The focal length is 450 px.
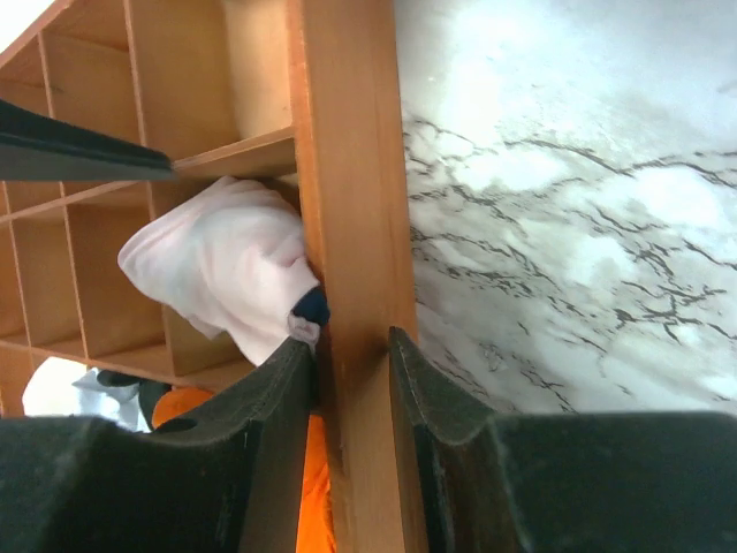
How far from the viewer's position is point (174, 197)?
178 millimetres

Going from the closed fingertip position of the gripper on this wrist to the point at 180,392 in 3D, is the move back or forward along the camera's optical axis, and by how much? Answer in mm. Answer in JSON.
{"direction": "forward", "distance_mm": 28}

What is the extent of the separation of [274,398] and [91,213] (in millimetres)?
194

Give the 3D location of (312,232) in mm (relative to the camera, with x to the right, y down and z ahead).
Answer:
(-17, -13, 128)

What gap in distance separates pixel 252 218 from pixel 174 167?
48 millimetres

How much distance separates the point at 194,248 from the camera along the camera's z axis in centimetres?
14.9

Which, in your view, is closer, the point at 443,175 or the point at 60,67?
the point at 443,175

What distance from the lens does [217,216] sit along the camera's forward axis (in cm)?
14.9

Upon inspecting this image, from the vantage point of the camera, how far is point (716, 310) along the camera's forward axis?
11.6cm

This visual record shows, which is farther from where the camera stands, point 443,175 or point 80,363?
point 80,363

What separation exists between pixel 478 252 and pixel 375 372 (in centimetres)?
5.2

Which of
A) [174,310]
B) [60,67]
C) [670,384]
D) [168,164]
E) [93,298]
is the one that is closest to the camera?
[670,384]

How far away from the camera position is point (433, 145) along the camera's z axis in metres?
0.157

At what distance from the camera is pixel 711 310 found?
117 mm

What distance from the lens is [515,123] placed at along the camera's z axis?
14.0 centimetres

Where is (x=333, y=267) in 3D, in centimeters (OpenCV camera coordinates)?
(-1.1, -0.3, 13.0)

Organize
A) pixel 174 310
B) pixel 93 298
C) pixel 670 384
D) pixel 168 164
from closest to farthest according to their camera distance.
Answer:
pixel 670 384 < pixel 168 164 < pixel 174 310 < pixel 93 298

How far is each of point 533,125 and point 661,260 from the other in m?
0.053

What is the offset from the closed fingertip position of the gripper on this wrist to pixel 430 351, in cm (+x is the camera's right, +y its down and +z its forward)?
(2.8, 0.7, 1.9)

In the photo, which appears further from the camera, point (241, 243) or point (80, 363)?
point (80, 363)

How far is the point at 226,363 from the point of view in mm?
193

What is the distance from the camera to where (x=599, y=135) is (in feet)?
0.416

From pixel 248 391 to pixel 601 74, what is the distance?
12.4cm

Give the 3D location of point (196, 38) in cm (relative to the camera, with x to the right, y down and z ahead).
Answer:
(-7.5, -10.2, 19.1)

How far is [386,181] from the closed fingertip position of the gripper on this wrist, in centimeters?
5.4

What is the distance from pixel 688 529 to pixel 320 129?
4.72 inches

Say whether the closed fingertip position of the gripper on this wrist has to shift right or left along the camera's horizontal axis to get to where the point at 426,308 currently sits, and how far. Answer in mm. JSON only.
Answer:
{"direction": "right", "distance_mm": 26}
